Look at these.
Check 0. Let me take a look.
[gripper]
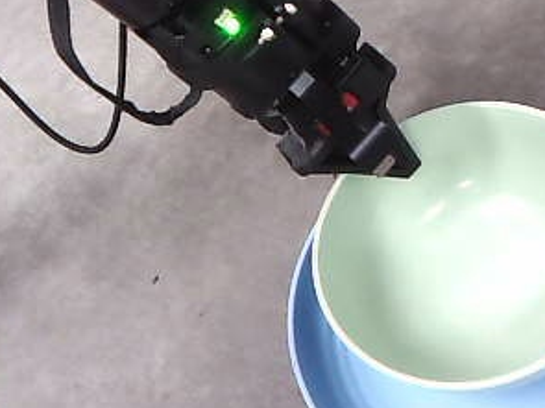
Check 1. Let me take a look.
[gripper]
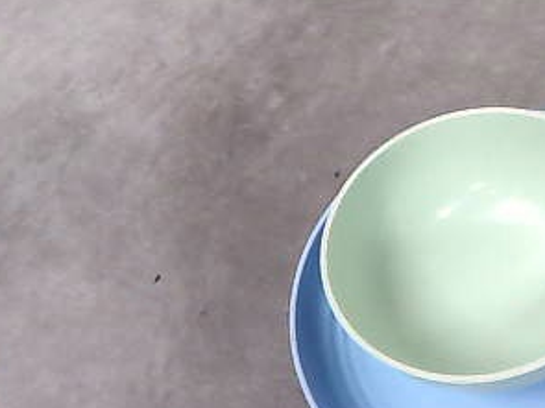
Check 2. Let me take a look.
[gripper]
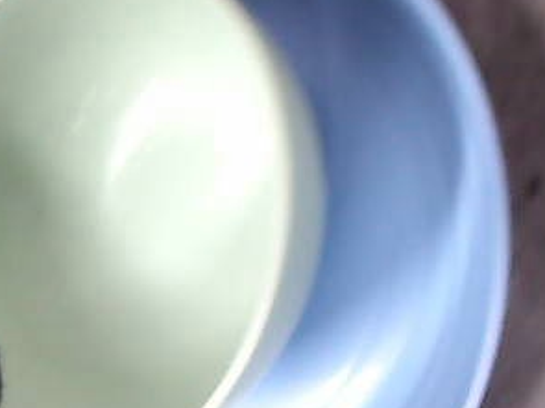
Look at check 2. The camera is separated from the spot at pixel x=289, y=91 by twenty centimetres.
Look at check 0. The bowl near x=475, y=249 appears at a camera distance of forty-one centimetres.
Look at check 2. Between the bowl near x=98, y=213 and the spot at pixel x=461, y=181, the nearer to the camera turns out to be the spot at pixel x=461, y=181.
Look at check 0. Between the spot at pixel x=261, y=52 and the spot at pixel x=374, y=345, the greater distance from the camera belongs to the spot at pixel x=374, y=345.
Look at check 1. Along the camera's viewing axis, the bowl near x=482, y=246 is forty-one centimetres out.
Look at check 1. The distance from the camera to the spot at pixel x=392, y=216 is forty-one centimetres.
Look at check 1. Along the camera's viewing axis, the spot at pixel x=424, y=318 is forty centimetres out.
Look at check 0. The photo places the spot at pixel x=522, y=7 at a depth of forty-nine centimetres.
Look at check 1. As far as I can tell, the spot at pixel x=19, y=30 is seventy centimetres from the camera.
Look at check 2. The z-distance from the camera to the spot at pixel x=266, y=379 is twenty-five centimetres.
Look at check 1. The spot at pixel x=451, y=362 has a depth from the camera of thirty-eight centimetres.
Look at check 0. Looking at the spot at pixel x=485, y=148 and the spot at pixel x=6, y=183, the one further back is the spot at pixel x=6, y=183.
